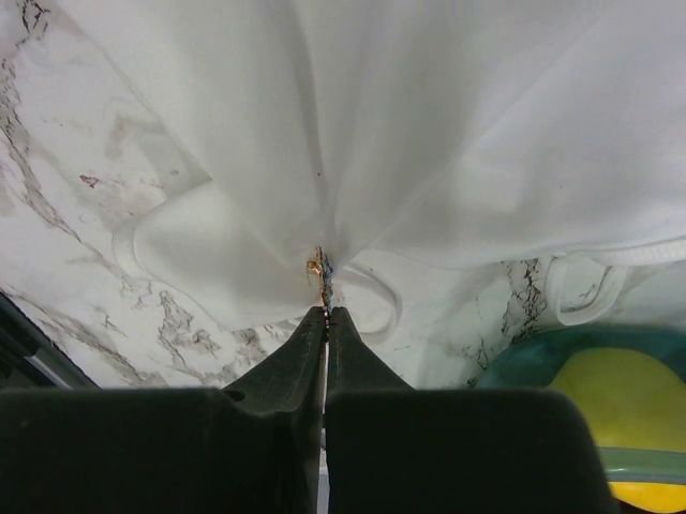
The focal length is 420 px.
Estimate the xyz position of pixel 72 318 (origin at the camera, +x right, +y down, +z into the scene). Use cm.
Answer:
(-18.6, 4.0, 28.3)

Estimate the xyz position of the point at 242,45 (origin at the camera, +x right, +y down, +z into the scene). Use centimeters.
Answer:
(-3.2, -6.7, 13.0)

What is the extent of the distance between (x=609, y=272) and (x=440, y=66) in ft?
0.432

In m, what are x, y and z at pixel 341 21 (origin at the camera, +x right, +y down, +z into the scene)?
(-0.001, -0.070, 0.124)

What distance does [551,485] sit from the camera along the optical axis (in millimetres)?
29

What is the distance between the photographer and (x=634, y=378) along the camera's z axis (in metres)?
0.197

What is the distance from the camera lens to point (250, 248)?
0.619 feet

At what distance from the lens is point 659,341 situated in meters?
0.215

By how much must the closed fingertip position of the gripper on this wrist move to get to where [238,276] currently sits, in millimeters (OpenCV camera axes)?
(-43, -12, 43)

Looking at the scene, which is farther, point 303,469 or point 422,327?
point 422,327

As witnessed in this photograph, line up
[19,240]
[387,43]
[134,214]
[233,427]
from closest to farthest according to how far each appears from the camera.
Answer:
[233,427], [387,43], [134,214], [19,240]

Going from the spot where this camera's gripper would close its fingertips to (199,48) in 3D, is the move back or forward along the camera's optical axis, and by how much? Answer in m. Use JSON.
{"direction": "back", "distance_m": 0.019}

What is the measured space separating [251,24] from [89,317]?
237 millimetres

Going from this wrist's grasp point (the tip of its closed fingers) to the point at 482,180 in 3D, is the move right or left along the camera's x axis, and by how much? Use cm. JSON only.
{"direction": "right", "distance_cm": 6.1}

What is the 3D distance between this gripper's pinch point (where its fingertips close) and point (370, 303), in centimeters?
8.7

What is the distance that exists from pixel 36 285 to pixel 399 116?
246 mm

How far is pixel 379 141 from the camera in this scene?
0.155 meters

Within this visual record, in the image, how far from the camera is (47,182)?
192 millimetres

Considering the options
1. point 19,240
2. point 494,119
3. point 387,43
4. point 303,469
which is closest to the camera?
point 303,469

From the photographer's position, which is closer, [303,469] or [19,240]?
[303,469]

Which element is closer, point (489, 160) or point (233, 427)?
point (233, 427)

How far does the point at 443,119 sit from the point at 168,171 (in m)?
0.116

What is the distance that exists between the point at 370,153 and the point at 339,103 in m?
0.023

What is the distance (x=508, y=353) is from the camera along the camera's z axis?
0.245 meters

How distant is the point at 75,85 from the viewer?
15.4 cm

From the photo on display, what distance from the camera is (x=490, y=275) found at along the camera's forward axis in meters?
0.207

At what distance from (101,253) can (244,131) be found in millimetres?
129
